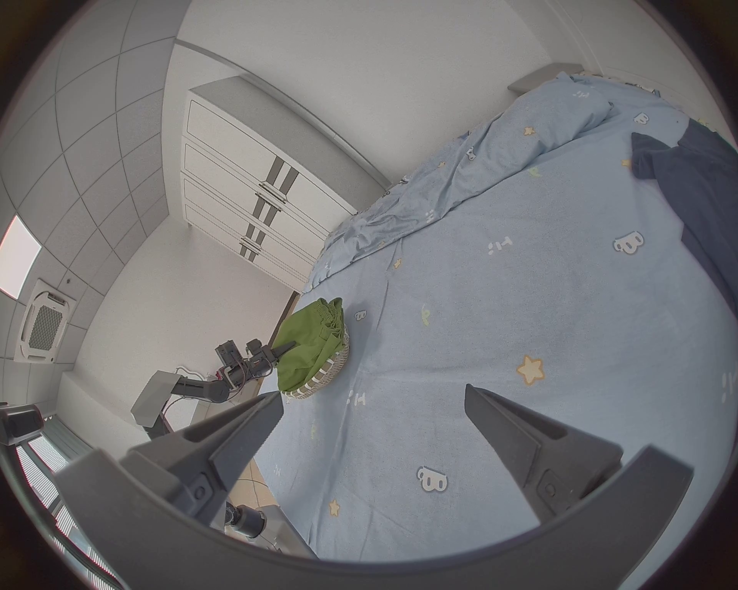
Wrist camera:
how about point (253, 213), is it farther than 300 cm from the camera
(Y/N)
N
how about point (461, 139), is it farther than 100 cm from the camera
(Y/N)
N
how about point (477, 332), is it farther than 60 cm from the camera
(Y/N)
N
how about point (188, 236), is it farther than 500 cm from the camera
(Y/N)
N
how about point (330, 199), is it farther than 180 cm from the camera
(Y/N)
N
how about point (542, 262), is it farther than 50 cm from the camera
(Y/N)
N
